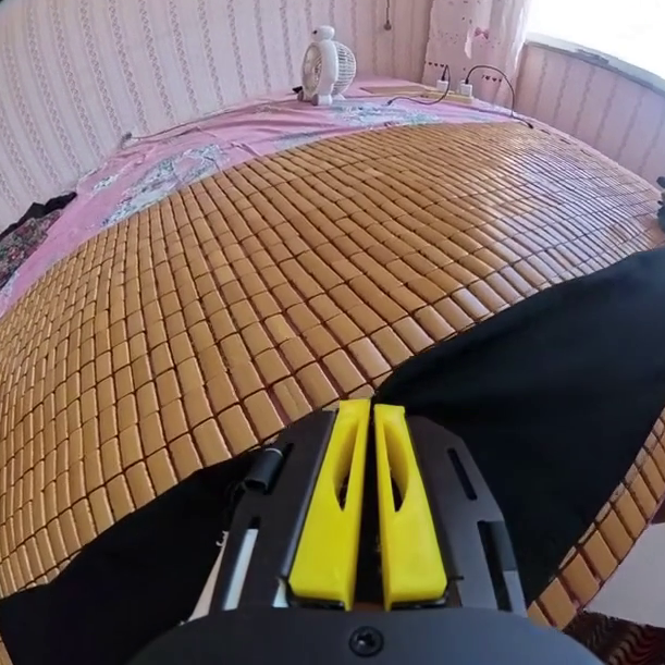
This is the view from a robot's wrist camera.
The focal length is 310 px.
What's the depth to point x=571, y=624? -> 9.6 cm
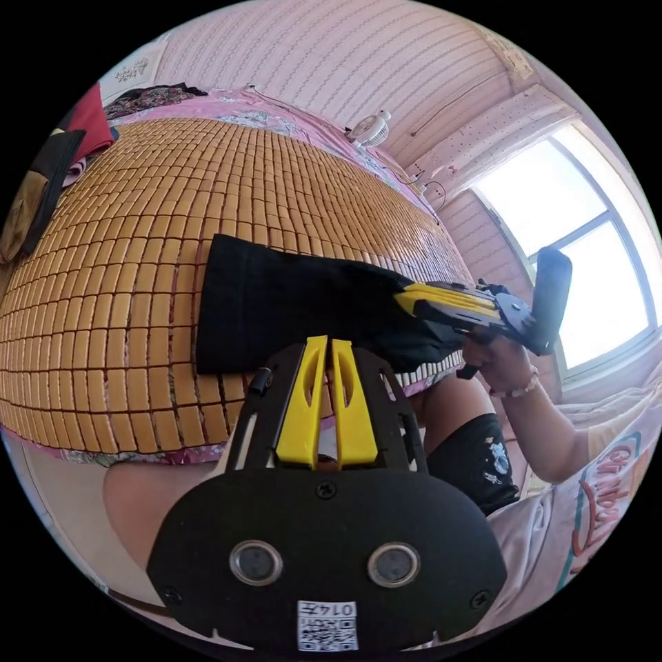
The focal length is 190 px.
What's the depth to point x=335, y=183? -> 45.3 cm
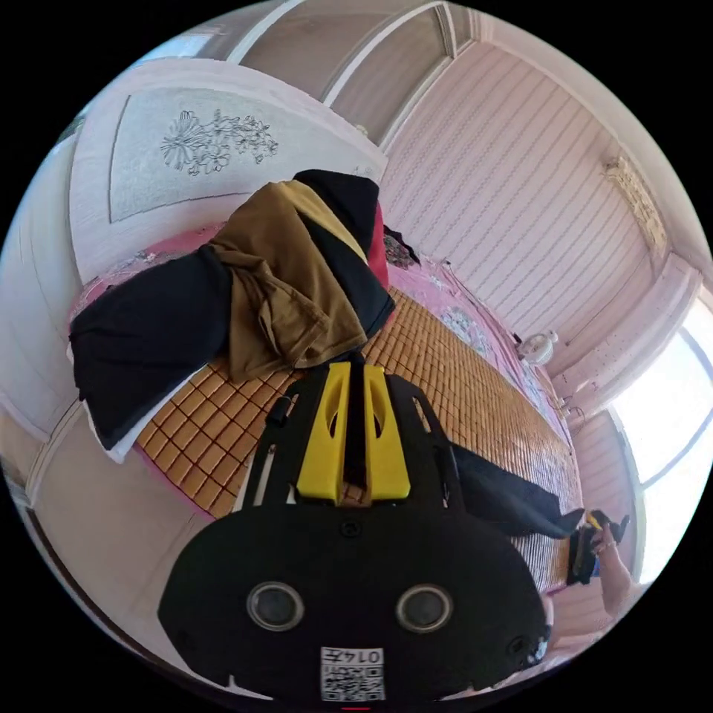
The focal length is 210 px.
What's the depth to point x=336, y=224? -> 34.0 cm
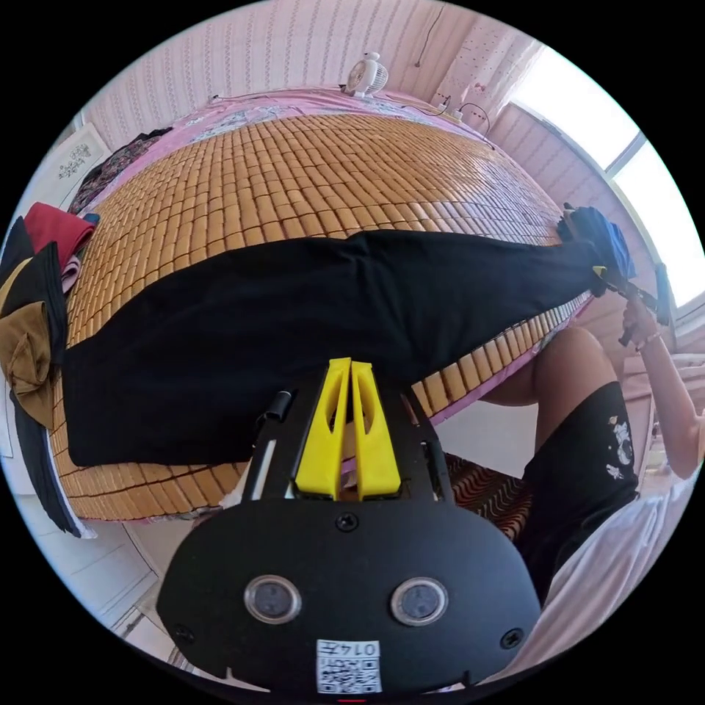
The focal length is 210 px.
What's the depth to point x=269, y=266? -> 18.7 cm
